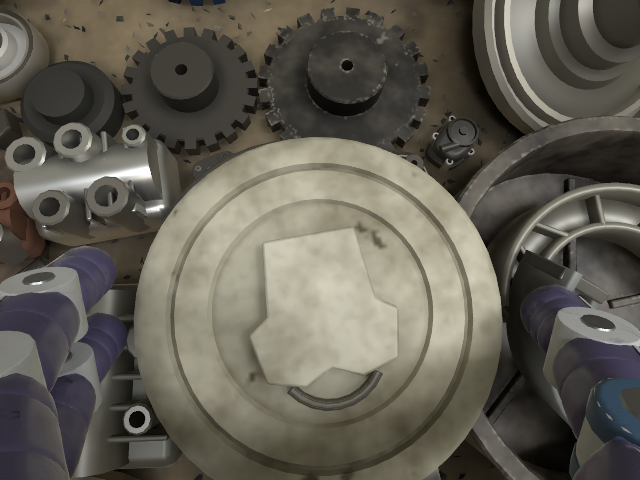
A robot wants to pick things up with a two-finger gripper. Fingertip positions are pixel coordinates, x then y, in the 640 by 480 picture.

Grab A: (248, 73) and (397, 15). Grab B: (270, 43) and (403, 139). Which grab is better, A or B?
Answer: B

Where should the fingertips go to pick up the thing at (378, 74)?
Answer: [[286, 69], [404, 90]]

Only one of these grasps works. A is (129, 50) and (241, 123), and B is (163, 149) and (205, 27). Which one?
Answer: A

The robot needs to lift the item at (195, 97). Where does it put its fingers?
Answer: [[138, 104], [235, 62]]

